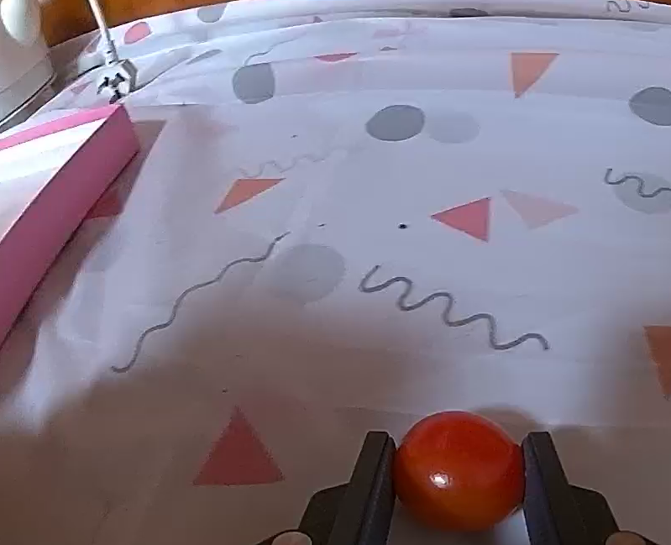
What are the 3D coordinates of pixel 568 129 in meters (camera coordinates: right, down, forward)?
(0.112, -0.073, 0.231)

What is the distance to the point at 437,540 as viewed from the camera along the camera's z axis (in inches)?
4.33

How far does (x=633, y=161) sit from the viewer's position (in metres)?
0.21

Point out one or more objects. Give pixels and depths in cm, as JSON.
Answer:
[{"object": "red tomato", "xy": [458, 469], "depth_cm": 10.3}]

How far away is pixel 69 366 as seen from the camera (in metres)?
0.17

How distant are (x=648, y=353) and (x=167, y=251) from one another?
0.614 ft

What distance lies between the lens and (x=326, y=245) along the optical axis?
20.0 centimetres

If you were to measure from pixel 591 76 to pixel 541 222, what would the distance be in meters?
0.11

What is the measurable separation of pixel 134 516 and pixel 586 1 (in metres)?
0.41

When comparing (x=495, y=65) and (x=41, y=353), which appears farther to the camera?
(x=495, y=65)

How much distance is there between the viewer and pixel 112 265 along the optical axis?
0.697 feet

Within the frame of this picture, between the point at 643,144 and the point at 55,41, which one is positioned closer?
the point at 643,144

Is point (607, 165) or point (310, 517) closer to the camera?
point (310, 517)

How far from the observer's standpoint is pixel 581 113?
0.778ft

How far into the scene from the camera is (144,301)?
19.2 cm

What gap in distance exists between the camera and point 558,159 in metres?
0.22

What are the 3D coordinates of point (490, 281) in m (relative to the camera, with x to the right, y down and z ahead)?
(0.053, 0.003, 0.172)

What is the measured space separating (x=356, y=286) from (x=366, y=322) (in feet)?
0.06
